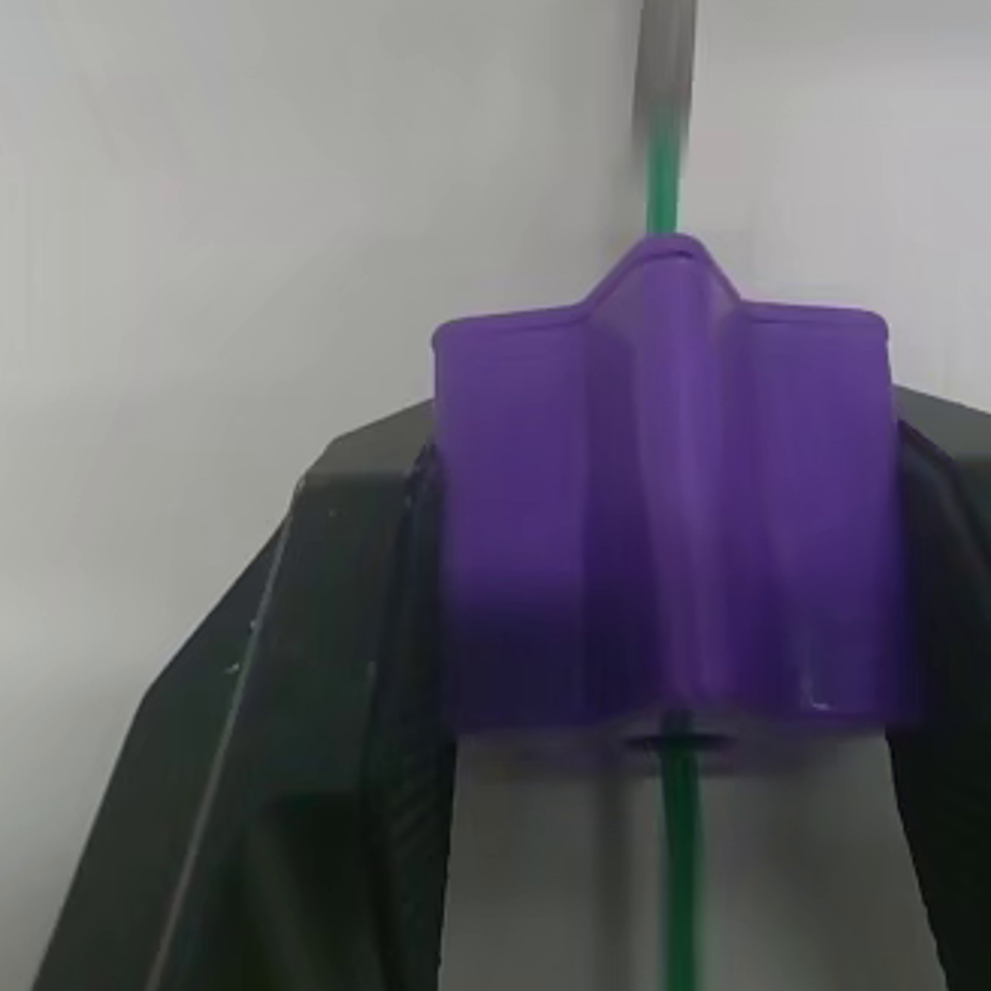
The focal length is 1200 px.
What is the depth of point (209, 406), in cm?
10.4
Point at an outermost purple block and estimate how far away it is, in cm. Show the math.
Position in the image: (663, 445)
Edge pixels: (661, 237), (681, 708)
Apparent size = sqrt((681 - 661)^2 + (708 - 237)^2) = 471 px
Actual size ≈ 3.0 cm
Distance from the camera = focal length * actual size / apparent size = 1200 * 3.0 / 471 = 7.6 cm
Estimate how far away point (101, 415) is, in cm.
10.4
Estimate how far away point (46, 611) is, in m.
0.096
